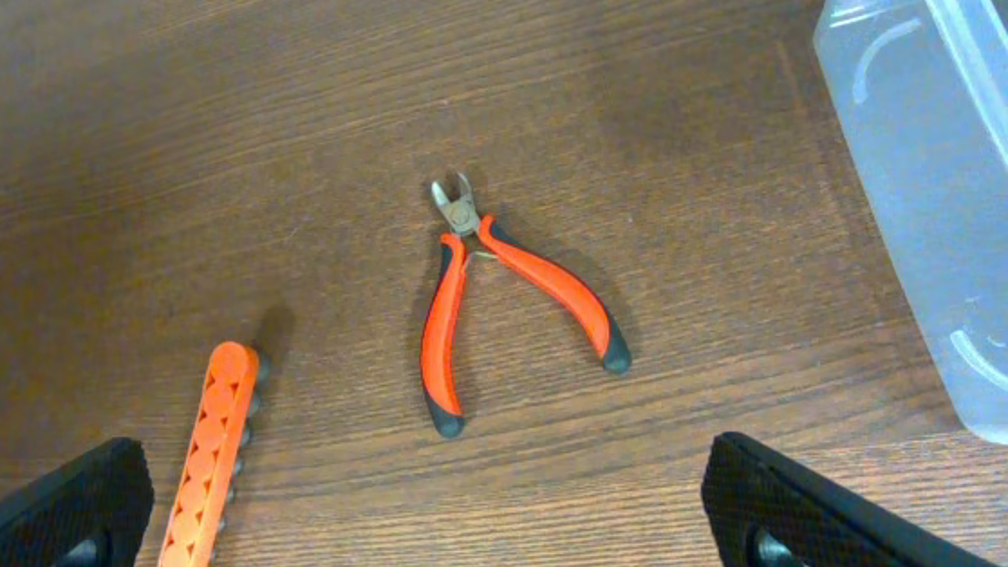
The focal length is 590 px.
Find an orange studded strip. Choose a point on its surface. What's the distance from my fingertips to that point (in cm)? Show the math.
Where the fingertips would meet: at (425, 467), depth ≈ 9.5 cm
Orange studded strip: at (215, 464), depth ≈ 24.3 cm
Forward = object depth - fingertip depth = 24.3 - 9.5 = 14.8 cm
Right of the fingertips ≈ -8.9 cm
Down from the fingertips ≈ 5.2 cm
Distance = √(forward² + right² + down²) = √(14.8² + (-8.9)² + 5.2²) = 18.0 cm
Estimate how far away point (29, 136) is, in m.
0.37
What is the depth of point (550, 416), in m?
0.23
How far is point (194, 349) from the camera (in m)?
0.29
